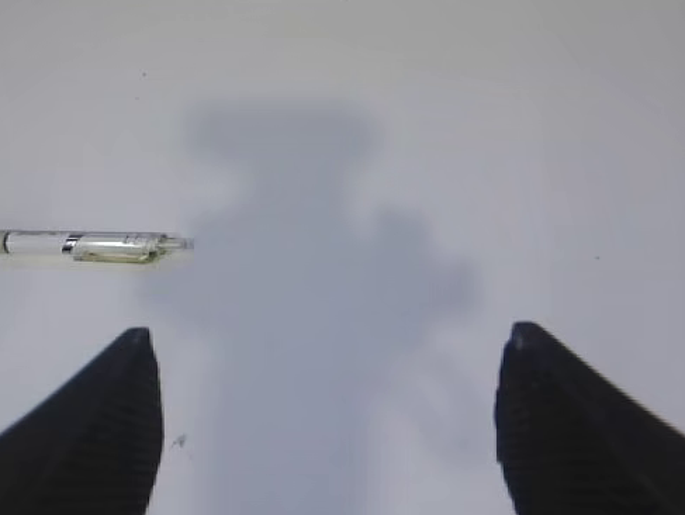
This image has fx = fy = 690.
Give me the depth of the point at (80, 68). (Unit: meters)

0.398 m.

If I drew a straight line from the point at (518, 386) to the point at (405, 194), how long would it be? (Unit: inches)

10.3 in.

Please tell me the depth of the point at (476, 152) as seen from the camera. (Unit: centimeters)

36.8 cm.

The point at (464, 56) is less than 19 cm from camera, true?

Nope.

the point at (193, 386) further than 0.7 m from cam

Nope.

